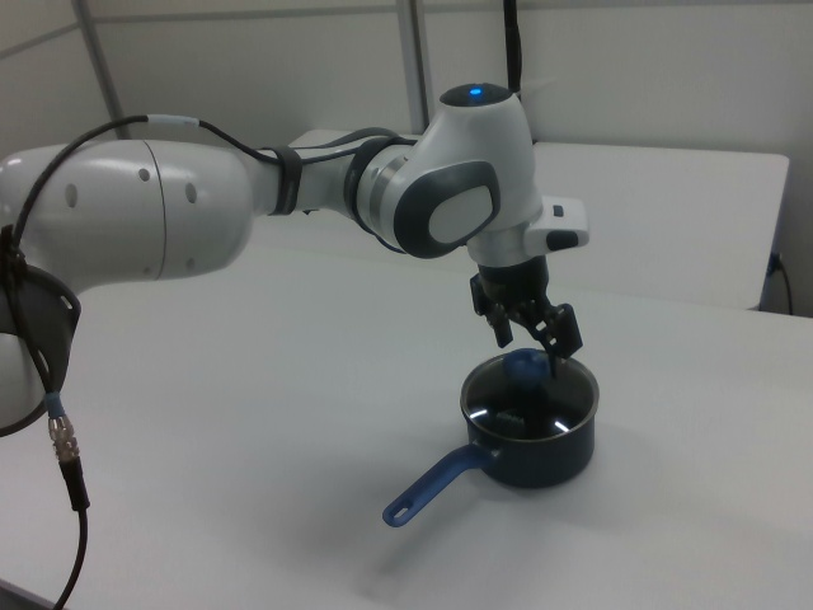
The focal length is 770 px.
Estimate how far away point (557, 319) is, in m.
0.82
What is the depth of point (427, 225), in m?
0.70
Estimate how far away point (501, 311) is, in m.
0.89
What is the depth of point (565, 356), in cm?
84.5
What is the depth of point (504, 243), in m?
0.78
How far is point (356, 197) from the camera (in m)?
0.75
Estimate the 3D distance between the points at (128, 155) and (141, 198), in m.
0.04
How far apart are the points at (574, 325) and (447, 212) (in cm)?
22.5
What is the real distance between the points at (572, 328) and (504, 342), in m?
0.13
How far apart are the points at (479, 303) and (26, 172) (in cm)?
53.9
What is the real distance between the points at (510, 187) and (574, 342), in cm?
20.7
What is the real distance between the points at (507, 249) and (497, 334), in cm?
18.5
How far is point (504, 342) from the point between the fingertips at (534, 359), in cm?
4.5
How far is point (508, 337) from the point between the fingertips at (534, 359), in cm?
4.5
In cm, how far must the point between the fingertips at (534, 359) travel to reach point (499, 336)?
5.0
